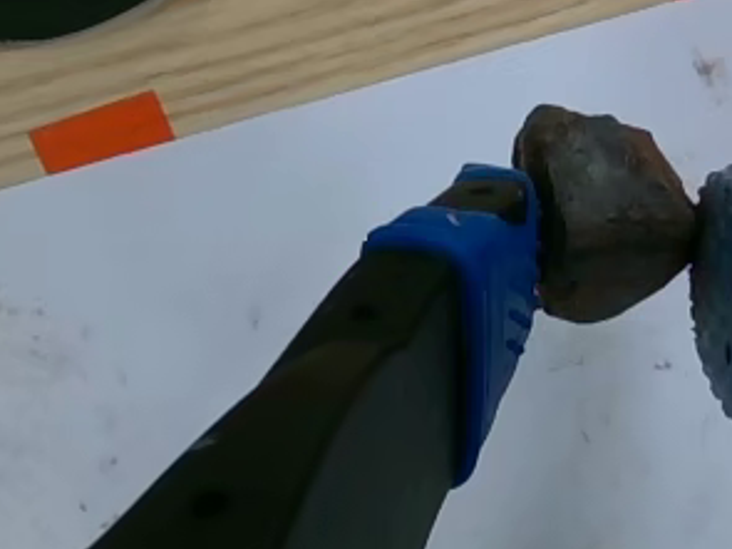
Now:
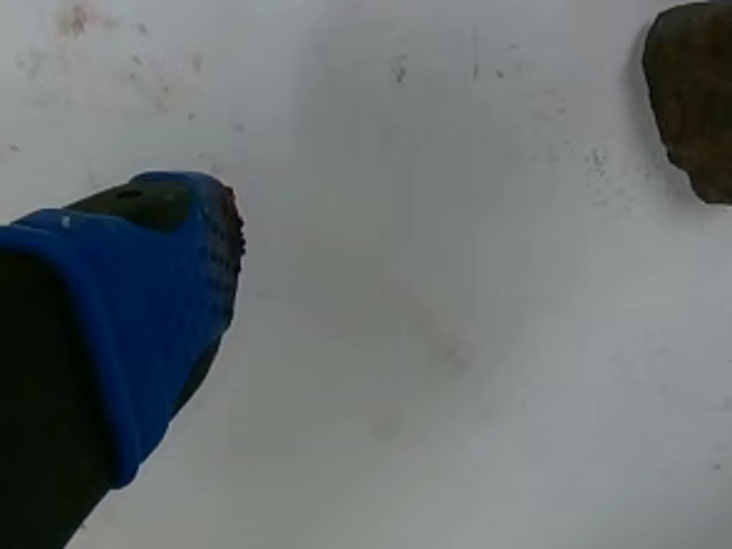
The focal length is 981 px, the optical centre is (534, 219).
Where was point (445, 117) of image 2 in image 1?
hidden
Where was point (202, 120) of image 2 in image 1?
[95, 380]
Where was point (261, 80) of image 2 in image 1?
[142, 340]
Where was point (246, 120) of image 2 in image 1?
[132, 374]
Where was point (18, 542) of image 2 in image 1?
on the gripper
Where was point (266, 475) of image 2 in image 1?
out of view
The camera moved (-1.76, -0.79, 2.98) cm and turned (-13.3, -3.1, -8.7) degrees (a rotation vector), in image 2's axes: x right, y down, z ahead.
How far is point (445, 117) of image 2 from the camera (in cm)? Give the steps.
In image 1: hidden, so can't triangulate
Depth ≈ 13.0 cm
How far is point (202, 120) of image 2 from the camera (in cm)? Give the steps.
In image 1: (95, 380)
Lens distortion: small
Corrected for the turn = (95, 380) rotated by (13.3, 3.1, 8.7) degrees = (157, 88)
Parallax in x = 157 - 202 = -45 px
Pixels from centre = 157 - 534 = -377 px
Depth = (focal length × move right - pixels from centre × move ahead) / parallax = (981 × (-1.76) - (-377) × 2.98) / (-45) = (-1726.56 - (-1123.46)) / (-45) = -603.1 / (-45) = 13.4 cm
